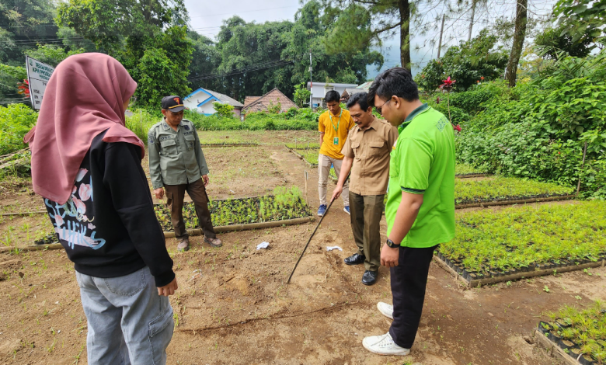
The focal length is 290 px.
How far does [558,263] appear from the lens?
334 cm

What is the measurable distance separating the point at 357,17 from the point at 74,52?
67.0ft

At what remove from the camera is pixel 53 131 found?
4.17ft

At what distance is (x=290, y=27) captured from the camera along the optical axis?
144ft

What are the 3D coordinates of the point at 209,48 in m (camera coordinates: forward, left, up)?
(43.69, 14.30, 20.47)

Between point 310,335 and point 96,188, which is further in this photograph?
point 310,335

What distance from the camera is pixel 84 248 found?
134 centimetres

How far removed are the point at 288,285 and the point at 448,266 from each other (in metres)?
1.89

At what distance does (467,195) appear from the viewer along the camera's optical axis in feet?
18.3

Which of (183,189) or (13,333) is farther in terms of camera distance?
(183,189)

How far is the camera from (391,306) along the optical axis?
2721 millimetres

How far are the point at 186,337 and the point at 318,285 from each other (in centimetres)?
136

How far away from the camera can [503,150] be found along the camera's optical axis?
725 cm

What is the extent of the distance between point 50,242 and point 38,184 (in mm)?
3514

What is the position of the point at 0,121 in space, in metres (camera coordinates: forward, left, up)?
(7.16, 7.58, 1.53)

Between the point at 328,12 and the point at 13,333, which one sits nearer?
the point at 13,333

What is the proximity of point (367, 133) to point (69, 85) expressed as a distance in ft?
8.30

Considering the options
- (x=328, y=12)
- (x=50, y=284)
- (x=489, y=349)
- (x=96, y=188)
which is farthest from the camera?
(x=328, y=12)

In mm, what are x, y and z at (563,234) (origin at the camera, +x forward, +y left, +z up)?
(3977, -3625, -718)

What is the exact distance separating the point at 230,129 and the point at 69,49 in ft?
81.4

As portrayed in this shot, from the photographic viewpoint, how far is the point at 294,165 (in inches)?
357

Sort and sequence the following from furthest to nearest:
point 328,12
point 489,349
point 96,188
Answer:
1. point 328,12
2. point 489,349
3. point 96,188

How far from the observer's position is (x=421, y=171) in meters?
1.66
